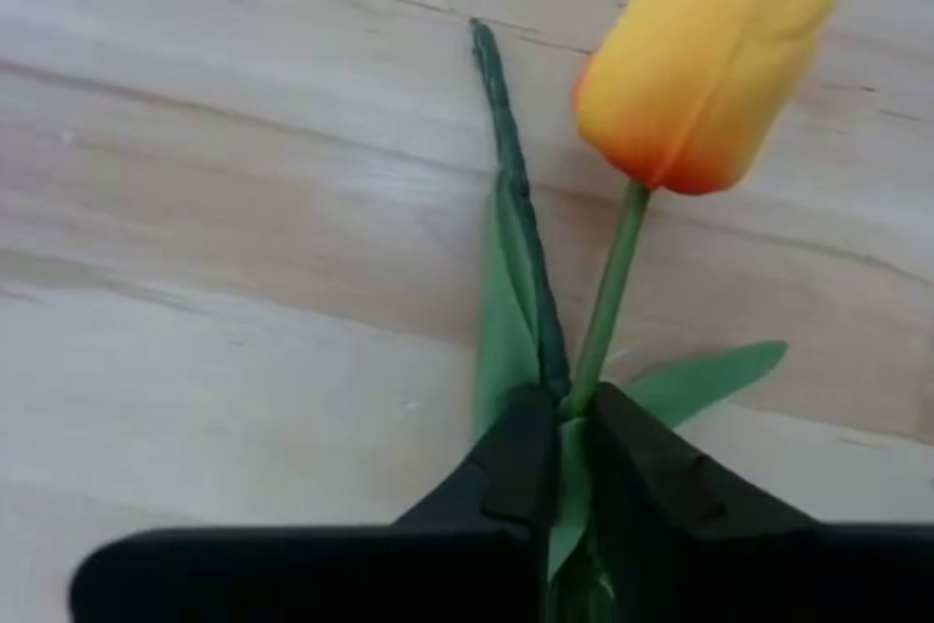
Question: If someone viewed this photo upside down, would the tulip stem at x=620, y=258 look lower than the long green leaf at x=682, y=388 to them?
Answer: yes

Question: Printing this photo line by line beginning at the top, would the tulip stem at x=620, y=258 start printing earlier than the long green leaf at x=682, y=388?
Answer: yes

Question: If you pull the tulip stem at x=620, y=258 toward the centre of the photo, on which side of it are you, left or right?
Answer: left

